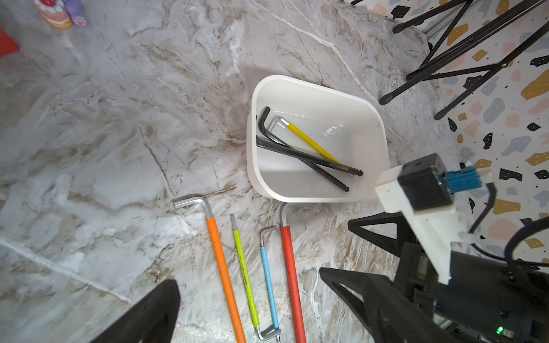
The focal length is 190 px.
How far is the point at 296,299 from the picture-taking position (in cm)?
27.6

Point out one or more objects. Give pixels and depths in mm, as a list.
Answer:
- yellow-sleeved key (312, 142): 330 mm

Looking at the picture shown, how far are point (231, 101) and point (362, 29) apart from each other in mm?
393

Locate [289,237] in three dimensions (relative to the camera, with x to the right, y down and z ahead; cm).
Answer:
(2.6, 8.1, 28.6)

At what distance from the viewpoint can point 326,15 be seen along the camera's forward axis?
0.41 m

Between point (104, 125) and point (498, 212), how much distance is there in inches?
36.13

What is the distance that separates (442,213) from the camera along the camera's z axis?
14.0 cm

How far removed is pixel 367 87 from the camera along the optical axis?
433mm

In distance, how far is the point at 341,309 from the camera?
1.041 ft

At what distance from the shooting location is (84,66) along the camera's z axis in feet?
0.74

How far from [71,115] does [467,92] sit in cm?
74.0

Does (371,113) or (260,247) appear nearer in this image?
(260,247)

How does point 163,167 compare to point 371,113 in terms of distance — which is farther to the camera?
point 371,113

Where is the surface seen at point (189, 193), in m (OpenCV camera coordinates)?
(-0.107, 0.018, 0.252)

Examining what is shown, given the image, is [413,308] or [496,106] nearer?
[413,308]

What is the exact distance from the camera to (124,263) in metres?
0.21

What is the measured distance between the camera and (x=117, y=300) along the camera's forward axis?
0.21 metres

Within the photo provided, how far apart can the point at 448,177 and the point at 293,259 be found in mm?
206
